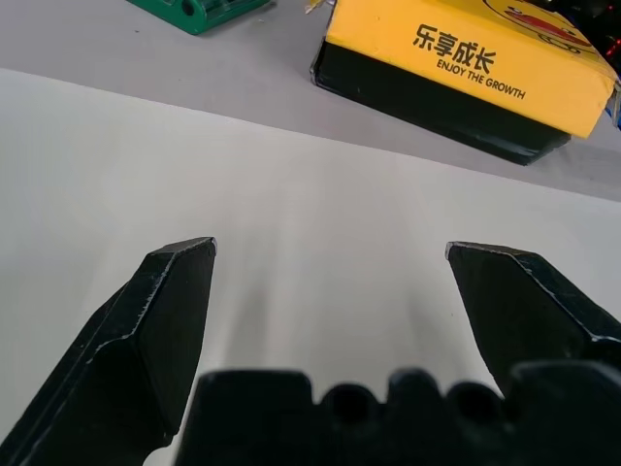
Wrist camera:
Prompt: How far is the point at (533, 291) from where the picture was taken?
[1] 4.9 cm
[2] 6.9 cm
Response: [2] 6.9 cm

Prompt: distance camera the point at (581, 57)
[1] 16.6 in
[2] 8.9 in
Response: [2] 8.9 in

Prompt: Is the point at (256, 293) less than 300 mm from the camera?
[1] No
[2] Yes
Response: [2] Yes

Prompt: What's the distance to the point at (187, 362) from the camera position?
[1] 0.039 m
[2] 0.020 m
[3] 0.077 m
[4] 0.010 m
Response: [3] 0.077 m

